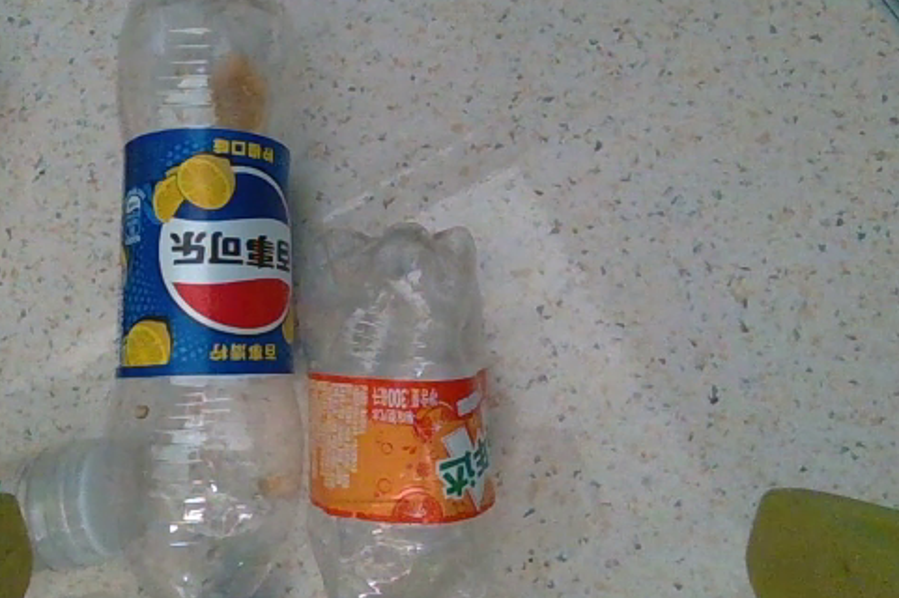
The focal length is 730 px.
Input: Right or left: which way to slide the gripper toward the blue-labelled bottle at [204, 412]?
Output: left
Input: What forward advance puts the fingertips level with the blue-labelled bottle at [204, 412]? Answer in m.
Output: 0.105 metres
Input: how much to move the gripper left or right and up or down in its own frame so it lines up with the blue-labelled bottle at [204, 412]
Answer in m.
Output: left: 0.052 metres, down: 0.065 metres
